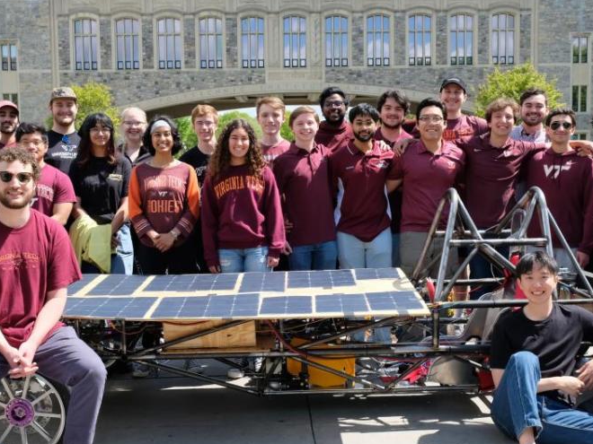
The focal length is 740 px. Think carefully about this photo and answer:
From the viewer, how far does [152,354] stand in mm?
5039

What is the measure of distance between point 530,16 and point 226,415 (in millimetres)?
46403

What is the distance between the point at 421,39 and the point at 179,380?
43.2m

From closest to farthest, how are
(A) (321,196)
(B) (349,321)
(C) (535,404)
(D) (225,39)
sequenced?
(C) (535,404) < (B) (349,321) < (A) (321,196) < (D) (225,39)

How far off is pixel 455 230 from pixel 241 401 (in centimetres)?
248

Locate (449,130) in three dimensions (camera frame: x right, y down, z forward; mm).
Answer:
(1605, -959, 7789)

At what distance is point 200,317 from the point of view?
14.7 ft

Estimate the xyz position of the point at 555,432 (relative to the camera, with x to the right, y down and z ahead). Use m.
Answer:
(1.61, 1.31, 4.57)

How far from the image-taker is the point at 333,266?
6756 millimetres

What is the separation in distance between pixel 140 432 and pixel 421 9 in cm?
4479

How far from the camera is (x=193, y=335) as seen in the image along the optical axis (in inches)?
193

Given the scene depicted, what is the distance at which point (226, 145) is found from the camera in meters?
6.23

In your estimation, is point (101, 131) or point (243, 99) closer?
point (101, 131)

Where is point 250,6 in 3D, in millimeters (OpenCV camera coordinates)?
(-2873, -13403, 46519)

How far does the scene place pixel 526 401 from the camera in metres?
4.39

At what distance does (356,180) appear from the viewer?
262 inches

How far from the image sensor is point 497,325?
4.79m

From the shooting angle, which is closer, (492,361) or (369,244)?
(492,361)

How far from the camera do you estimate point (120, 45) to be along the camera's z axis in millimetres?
47352

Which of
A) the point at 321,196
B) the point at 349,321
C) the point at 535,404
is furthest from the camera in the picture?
the point at 321,196

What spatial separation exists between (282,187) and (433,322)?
87.6 inches

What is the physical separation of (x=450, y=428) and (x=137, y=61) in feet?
149

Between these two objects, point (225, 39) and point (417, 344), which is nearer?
point (417, 344)
